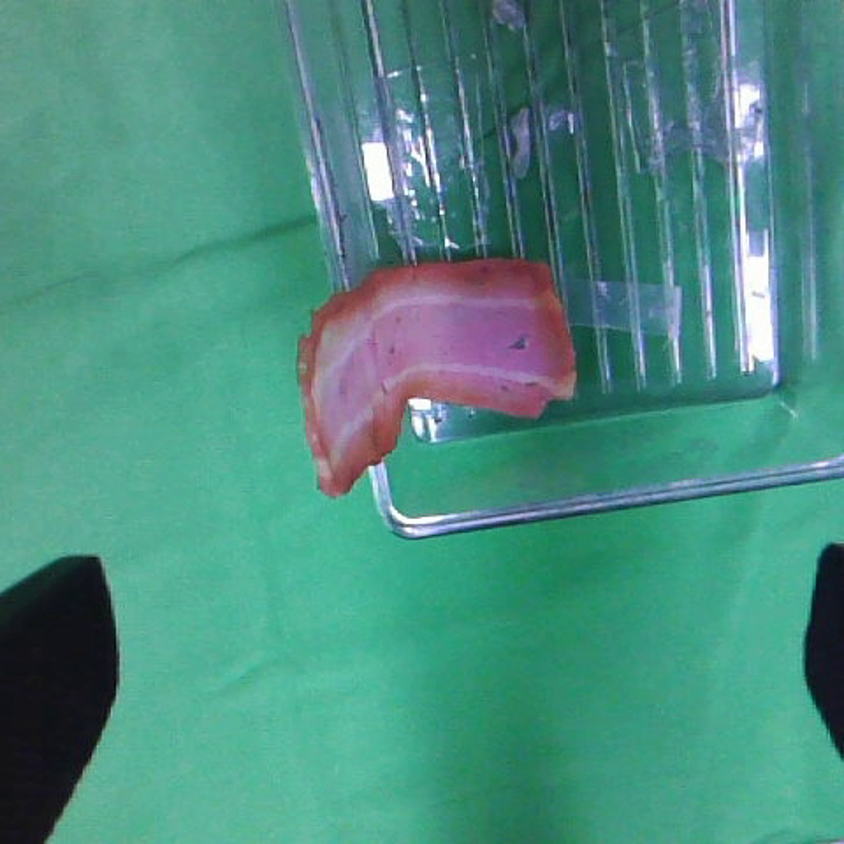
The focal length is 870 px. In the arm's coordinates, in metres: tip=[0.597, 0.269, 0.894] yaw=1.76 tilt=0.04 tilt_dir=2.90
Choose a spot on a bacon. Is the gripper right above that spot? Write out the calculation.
Bacon: at (470, 333)
Spot straight below the gripper: (445, 327)
Gap right in the picture ≈ 0.008 m
Gap up in the picture ≈ -0.002 m
Picture right, in the arm's axes = (cos(yaw), sin(yaw)) = (cos(1.76), sin(1.76)) = (-0.188, 0.982)
Picture up, in the arm's axes = (-sin(yaw), cos(yaw)) = (-0.982, -0.188)
Move = gap right * picture right + gap up * picture up = 0.008 * (-0.188, 0.982) + (-0.002) * (-0.982, -0.188) = (0.000, 0.008) m
Goal = tip + move = (0.597, 0.269) + (0.000, 0.008) = (0.597, 0.277) m
Distance to move = sqrt(0.000^2 + 0.008^2) = 0.008 m
Lined up (within 0.02 m)? 0.008 < 0.02, so yes
